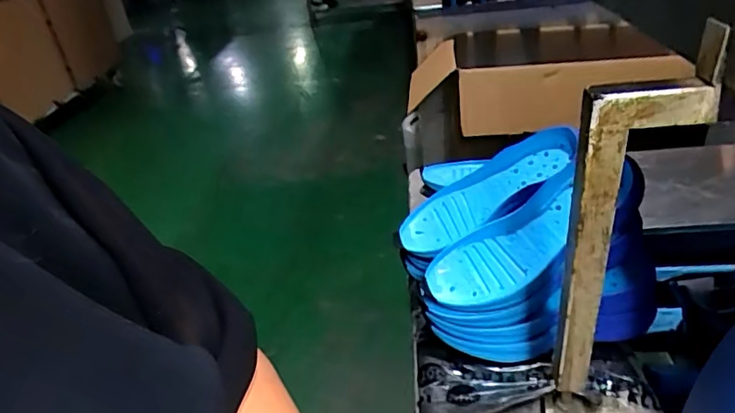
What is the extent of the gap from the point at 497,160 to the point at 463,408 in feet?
1.051

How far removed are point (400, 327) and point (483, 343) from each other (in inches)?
46.91

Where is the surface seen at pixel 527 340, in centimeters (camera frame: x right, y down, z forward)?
(17.3, 14.4, 56.6)

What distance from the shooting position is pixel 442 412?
531 millimetres

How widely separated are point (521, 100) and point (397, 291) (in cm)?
80.4

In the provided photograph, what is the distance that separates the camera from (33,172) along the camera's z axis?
22.2cm

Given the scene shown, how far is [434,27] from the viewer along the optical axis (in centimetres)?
155.8

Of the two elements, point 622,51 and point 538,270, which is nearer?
point 538,270

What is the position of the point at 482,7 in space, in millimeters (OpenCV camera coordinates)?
(331, -573, 1511)

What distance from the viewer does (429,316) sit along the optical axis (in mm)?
596

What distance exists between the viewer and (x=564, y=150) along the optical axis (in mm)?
654

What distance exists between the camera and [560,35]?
5.248 ft

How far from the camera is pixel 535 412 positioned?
525mm

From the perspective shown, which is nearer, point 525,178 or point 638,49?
point 525,178

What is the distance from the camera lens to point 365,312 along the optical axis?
6.100 feet

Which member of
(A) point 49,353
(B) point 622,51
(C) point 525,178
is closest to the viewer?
(A) point 49,353

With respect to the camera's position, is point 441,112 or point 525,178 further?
point 441,112

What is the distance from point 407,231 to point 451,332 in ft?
0.527

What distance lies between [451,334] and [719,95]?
354mm

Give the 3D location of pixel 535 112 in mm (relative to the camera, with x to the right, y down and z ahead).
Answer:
(432, -243, 1351)

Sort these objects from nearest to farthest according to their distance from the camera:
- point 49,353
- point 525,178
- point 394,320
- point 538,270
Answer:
1. point 49,353
2. point 538,270
3. point 525,178
4. point 394,320

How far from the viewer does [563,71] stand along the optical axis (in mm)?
1291

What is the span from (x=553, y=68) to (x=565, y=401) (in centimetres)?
97.4
